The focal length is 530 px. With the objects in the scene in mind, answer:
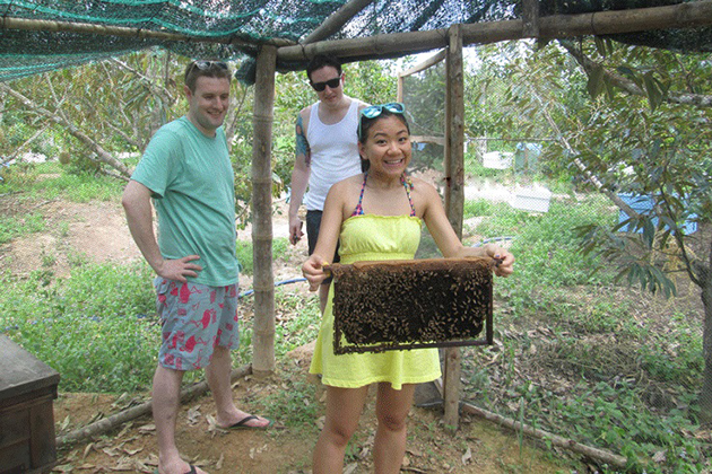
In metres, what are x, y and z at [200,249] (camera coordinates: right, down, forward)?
(-0.86, 0.07, 2.94)

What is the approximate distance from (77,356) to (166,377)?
2030 millimetres

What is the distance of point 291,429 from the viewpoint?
143 inches

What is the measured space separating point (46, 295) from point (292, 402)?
4.30 metres

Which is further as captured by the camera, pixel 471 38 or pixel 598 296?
pixel 598 296

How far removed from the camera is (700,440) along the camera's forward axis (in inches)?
144

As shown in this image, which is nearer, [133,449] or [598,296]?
[133,449]

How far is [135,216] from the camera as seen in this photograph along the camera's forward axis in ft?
8.70

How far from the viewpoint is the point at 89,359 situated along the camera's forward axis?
452 centimetres

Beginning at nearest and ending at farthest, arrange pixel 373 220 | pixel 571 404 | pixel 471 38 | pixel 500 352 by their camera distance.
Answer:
pixel 373 220
pixel 471 38
pixel 571 404
pixel 500 352

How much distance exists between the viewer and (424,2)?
3387 mm

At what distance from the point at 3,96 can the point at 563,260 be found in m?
8.50

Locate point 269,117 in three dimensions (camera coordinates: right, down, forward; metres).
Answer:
(-0.66, -0.92, 4.11)

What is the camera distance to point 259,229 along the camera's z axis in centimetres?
416

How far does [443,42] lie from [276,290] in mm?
4500

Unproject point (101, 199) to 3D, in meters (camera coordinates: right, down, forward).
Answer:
(-6.38, -0.95, 13.37)

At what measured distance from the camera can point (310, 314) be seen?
6.07m

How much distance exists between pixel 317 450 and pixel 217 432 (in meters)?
1.35

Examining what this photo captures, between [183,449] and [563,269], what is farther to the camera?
[563,269]

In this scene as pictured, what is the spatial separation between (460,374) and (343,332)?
1.94m

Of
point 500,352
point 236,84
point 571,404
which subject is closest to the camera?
point 571,404

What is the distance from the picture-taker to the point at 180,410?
12.7ft

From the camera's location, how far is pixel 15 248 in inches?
383
